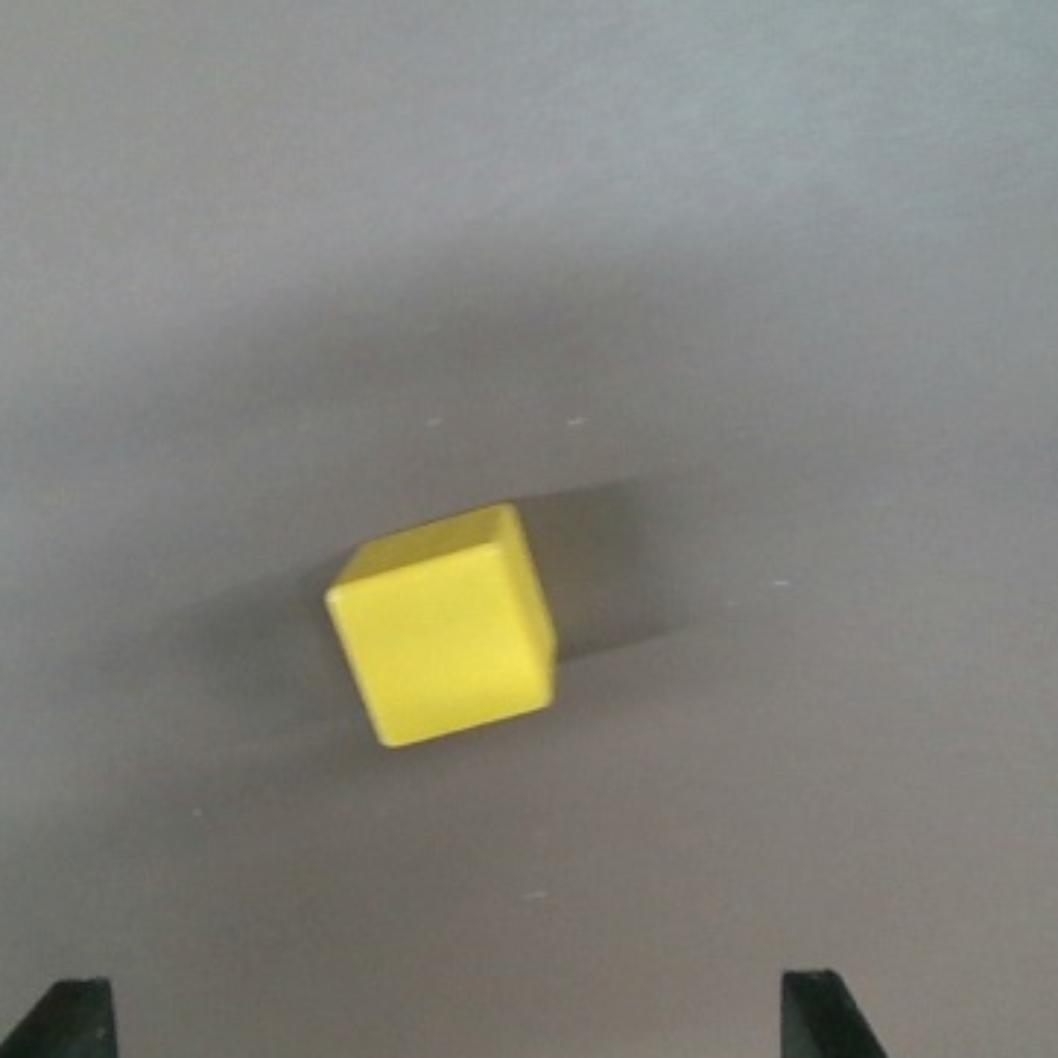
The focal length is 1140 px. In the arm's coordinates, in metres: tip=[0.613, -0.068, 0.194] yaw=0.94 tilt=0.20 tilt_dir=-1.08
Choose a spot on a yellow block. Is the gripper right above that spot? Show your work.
Yellow block: at (436, 606)
Where the gripper would land: (527, 638)
Gap right in the picture: about -0.024 m
Gap up in the picture: about 0.010 m
Picture right, in the arm's axes = (cos(yaw), sin(yaw)) = (cos(0.94), sin(0.94)) = (0.590, 0.808)
Picture up, in the arm's axes = (-sin(yaw), cos(yaw)) = (-0.808, 0.590)
Move = gap right * picture right + gap up * picture up = -0.024 * (0.590, 0.808) + 0.010 * (-0.808, 0.590) = (-0.022, -0.013) m
Goal = tip + move = (0.613, -0.068) + (-0.022, -0.013) = (0.591, -0.081) m
Distance to move = sqrt((-0.022)^2 + (-0.013)^2) = 0.026 m
Lined up (within 0.02 m)? 0.026 >= 0.02, so no
